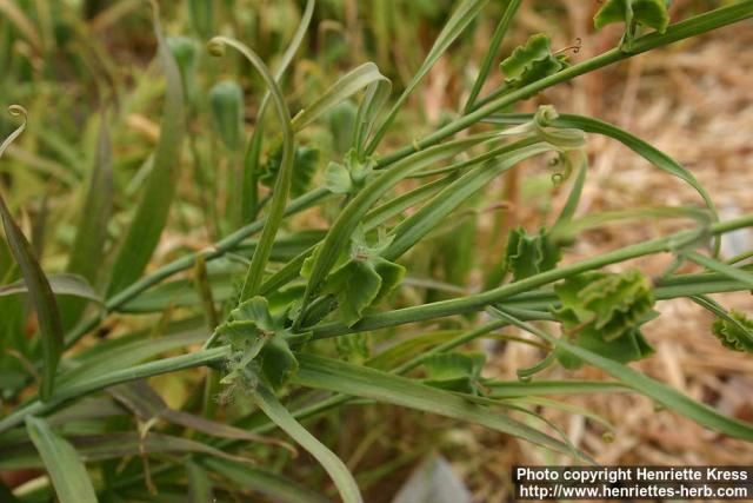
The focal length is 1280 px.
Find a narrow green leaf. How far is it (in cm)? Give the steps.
Pixel: (411, 396)
Edges: (300, 363), (571, 450)
Size in the image = √((571 − 300)² + (450 − 363)²) = 285 px
Physical size ≈ 8.8 cm
Distance = focal length × physical size / size in the image = 1280 × 8.8 / 285 = 39.5 cm
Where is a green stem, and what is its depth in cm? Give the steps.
Pixel: (188, 263)
Edges: (66, 336), (325, 190)
Size in the image = √((325 − 66)² + (336 − 190)²) = 297 px
Physical size ≈ 10.8 cm
Distance = focal length × physical size / size in the image = 1280 × 10.8 / 297 = 46.5 cm
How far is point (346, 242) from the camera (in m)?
0.37
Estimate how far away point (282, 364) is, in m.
0.38
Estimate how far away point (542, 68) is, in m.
0.39
